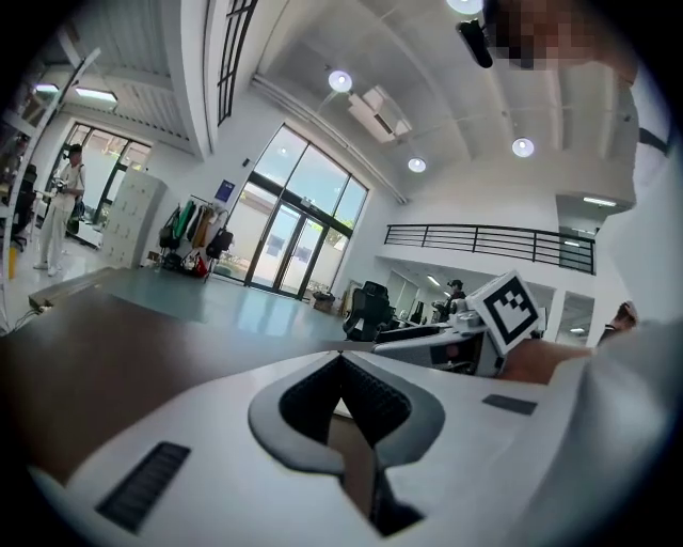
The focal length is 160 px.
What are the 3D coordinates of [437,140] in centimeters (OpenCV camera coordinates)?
(309.6, -425.7, 386.0)

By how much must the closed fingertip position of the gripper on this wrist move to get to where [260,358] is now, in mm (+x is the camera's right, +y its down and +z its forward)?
(-246, 203, 309)

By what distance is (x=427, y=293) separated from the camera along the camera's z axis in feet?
25.001

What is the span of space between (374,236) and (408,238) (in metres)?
1.250

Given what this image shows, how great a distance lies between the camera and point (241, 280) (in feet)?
12.843

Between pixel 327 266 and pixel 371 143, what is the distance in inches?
180.91

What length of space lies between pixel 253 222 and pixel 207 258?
1444 mm

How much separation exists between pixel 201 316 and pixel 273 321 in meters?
1.213

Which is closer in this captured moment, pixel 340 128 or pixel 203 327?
pixel 203 327

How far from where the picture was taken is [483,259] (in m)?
3.386

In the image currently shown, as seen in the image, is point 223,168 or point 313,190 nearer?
point 223,168

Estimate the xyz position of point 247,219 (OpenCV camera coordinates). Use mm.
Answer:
(-2398, -1360, 3687)

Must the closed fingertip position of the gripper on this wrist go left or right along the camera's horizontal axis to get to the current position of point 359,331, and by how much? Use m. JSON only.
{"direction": "right", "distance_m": 0.254}

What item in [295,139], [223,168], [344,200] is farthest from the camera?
[344,200]

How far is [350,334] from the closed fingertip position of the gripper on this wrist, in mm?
2274

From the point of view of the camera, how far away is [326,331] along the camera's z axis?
3211mm

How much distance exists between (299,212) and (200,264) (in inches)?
114.76

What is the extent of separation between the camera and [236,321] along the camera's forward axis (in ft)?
6.977

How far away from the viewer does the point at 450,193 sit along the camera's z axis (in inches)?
174.80

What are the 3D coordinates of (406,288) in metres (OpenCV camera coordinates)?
(3.266, 0.823, 7.709)

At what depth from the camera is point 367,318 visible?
7.219 ft

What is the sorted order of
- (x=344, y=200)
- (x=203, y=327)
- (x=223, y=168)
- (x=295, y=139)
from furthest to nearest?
1. (x=344, y=200)
2. (x=295, y=139)
3. (x=223, y=168)
4. (x=203, y=327)

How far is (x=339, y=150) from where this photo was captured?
172.10 inches

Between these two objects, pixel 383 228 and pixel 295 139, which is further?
pixel 383 228

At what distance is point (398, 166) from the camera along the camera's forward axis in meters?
5.470

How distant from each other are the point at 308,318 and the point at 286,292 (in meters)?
1.485

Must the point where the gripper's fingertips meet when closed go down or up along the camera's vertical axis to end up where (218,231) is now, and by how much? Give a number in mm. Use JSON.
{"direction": "up", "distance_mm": 937}
